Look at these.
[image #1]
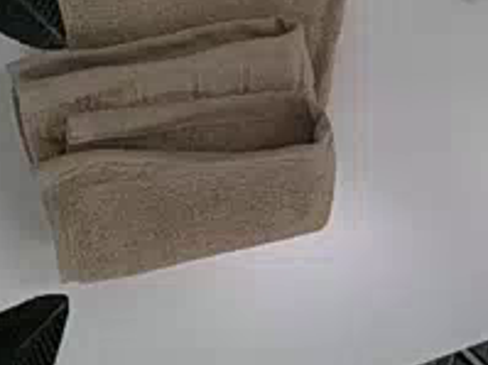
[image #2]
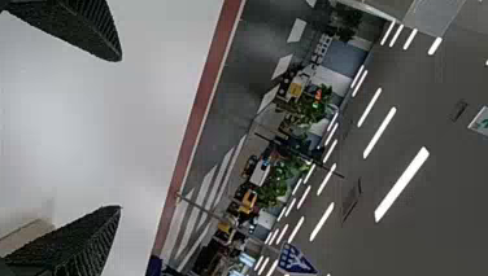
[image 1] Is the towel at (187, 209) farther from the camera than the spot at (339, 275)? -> No.
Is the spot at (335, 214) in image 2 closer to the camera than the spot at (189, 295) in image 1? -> No.
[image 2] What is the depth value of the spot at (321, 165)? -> 310.6 in.
